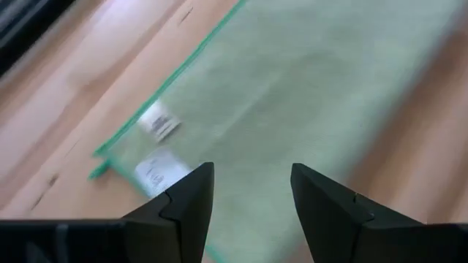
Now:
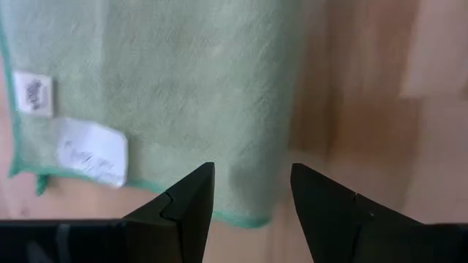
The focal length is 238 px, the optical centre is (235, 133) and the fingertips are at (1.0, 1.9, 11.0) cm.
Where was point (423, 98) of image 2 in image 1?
out of view
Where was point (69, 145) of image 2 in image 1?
[153, 163]
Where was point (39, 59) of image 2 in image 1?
[183, 107]
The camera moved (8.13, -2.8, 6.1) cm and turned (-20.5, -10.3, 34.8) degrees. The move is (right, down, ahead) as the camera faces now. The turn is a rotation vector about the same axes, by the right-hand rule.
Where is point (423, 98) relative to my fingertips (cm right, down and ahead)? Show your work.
Same point in image 1: out of view, so can't triangulate
Depth by eye ~ 10.8 cm
Right of the camera ~ 8.7 cm
Down from the camera ~ -1.6 cm
Offset = (right, down, depth) - fingertips = (8.7, -1.6, 10.8) - (1.0, 1.9, 11.0) = (7.7, -3.5, -0.2) cm
Between the fingers? no
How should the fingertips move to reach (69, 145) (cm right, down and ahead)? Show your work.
Same point in image 1: (153, 163)
Lens distortion: small
Without the rotation = (153, 163) rotated by (20.5, 10.3, -34.8) degrees = (202, 110)
Disparity in x = 202 - 69 = 133 px
Pixels from centre = 202 - 235 = -33 px
Depth = (focal length * move right - pixels from centre * move ahead) / disparity = (238 * 8.13 - (-33) * 6.1) / 133 = (1934.94 - (-201.3)) / 133 = 2136.24 / 133 = 16.1 cm
Right of the camera = (x - centre x) * depth / focal length = (69 - 235) * 16.1 / 238 = -11.2 cm
Down from the camera = (y - centre y) * depth / focal length = (145 - 133) * 16.1 / 238 = 0.8 cm
Offset = (right, down, depth) - fingertips = (-11.2, 0.8, 16.1) - (1.0, 1.9, 11.0) = (-12.2, -1.1, 5.1) cm
Between the fingers? no
